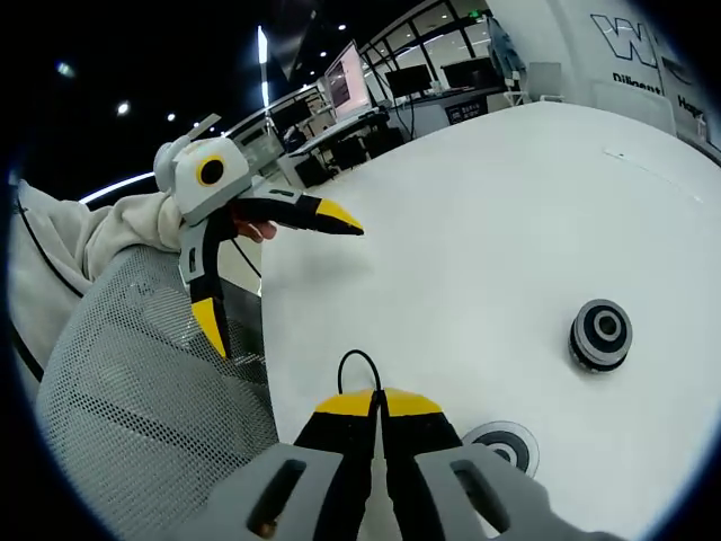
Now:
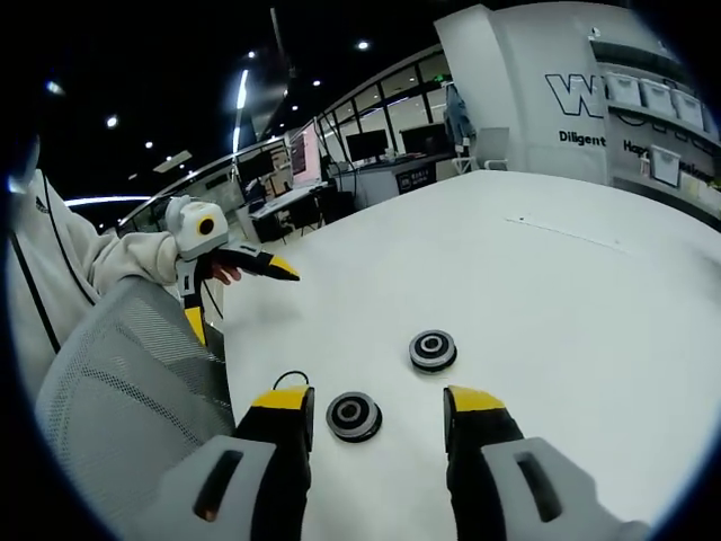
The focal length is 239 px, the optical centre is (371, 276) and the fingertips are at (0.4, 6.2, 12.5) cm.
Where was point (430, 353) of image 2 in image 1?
[606, 342]
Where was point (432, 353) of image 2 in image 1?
[608, 342]
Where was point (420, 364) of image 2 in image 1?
[588, 357]
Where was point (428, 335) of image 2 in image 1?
[601, 308]
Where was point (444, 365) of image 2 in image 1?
[616, 364]
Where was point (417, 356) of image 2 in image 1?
[586, 343]
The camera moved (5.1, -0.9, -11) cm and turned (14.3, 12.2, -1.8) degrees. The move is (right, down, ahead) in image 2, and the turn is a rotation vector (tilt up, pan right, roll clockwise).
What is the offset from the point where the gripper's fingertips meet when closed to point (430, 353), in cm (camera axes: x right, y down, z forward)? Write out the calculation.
Match in image 1: (606, 342)
Lens distortion: too large to triangulate
Depth ≈ 19.7 cm
Right of the camera ≈ 5.1 cm
Down from the camera ≈ 6.7 cm
From the fingertips = (right, down, depth) − fingertips = (5.1, 6.7, 19.7) − (0.4, 6.2, 12.5) = (4.7, 0.5, 7.2) cm
Between the fingers? no
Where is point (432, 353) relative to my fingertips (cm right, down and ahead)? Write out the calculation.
Match in image 1: (608, 342)
Lens distortion: too large to triangulate
Depth ≈ 19.6 cm
Right of the camera ≈ 5.2 cm
Down from the camera ≈ 6.6 cm
From the fingertips = (right, down, depth) − fingertips = (5.2, 6.6, 19.6) − (0.4, 6.2, 12.5) = (4.8, 0.4, 7.1) cm
Between the fingers? no
